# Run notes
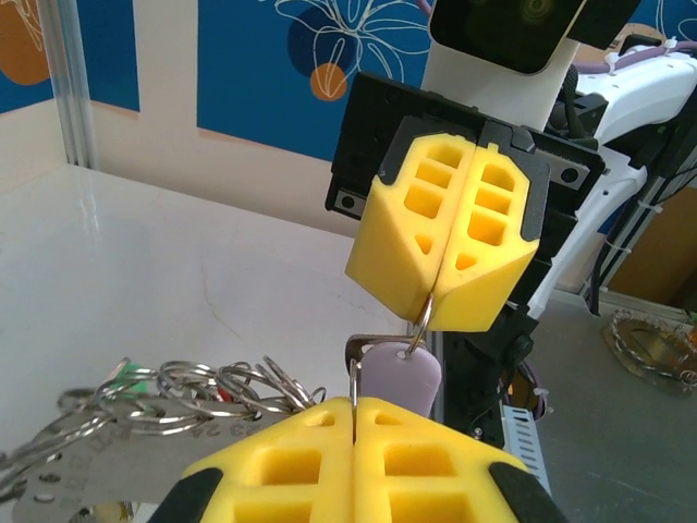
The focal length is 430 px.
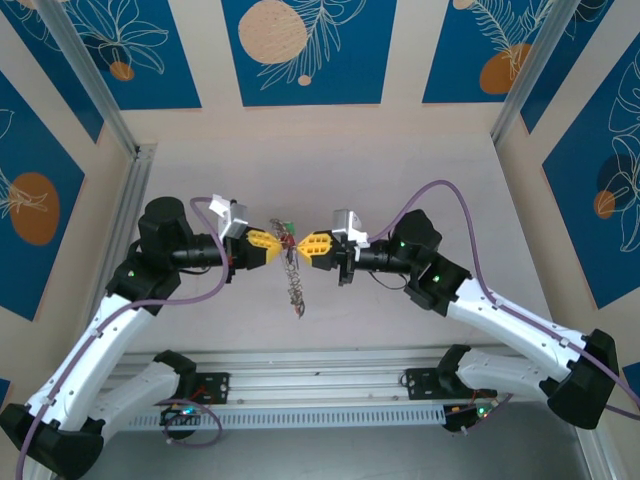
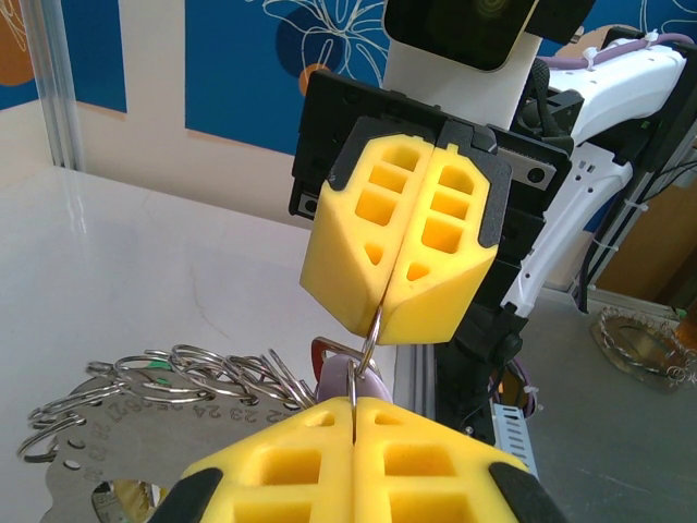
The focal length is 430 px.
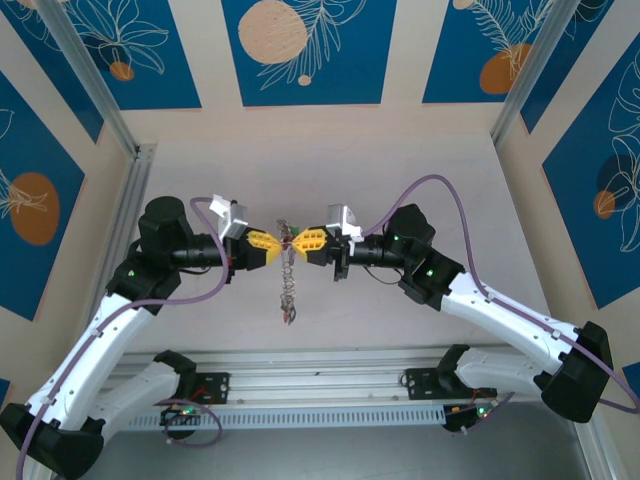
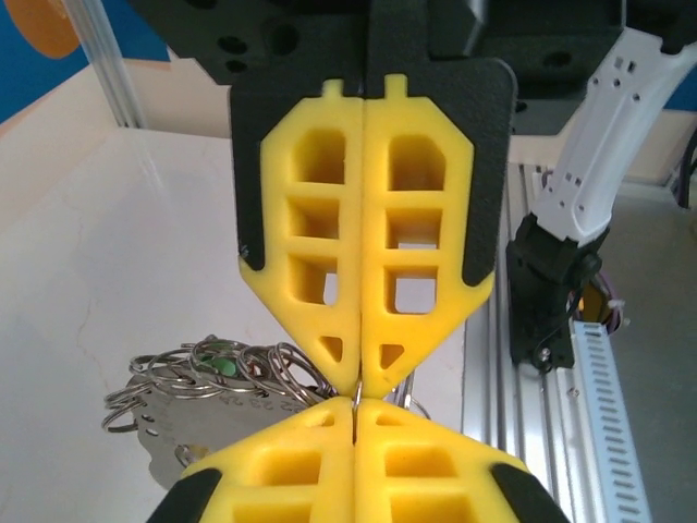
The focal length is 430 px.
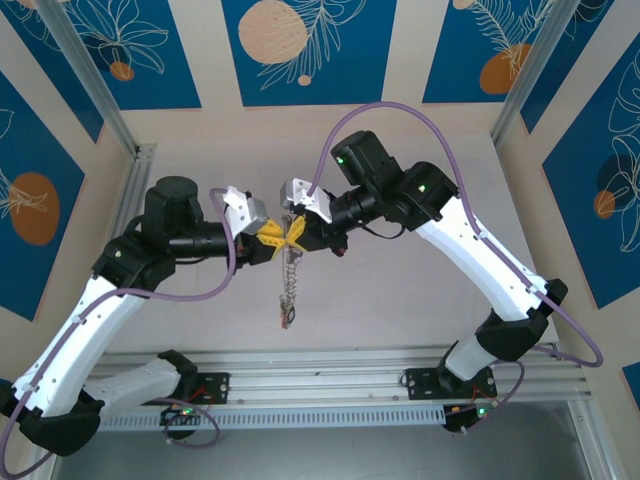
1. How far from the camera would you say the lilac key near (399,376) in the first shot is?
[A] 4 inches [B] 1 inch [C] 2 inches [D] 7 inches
A
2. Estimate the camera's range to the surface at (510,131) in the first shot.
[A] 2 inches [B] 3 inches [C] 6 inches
C
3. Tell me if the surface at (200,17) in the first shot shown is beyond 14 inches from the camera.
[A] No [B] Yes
B
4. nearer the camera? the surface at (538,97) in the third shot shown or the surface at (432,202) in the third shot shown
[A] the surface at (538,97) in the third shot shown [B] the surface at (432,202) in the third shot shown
B
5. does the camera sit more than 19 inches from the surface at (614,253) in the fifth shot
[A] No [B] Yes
B
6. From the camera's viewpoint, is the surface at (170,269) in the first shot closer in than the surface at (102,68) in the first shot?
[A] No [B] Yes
B
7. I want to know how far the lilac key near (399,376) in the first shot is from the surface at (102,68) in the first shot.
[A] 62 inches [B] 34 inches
B
